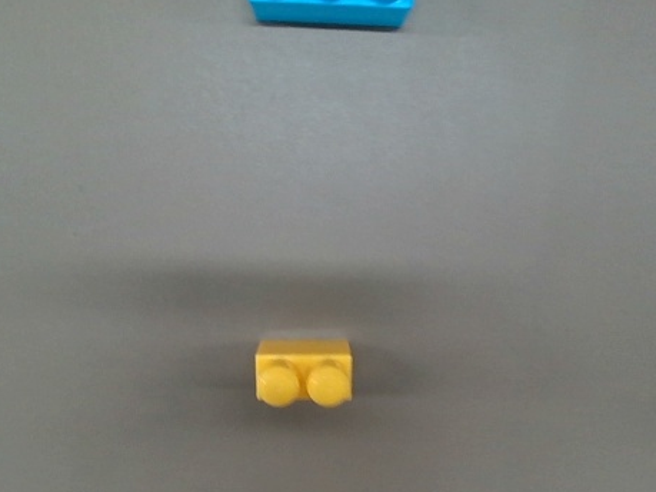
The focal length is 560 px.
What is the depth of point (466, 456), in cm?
41.1
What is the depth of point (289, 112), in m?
0.360
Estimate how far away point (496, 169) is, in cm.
36.8
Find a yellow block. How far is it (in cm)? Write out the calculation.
Position in the image: (296, 369)
Endpoints: (256, 373), (350, 373)
Span in pixels = 350 - 256 = 94 px
True span: about 6.0 cm
Distance from the camera = focal length * true span / span in pixels = 560 * 6.0 / 94 = 35.7 cm
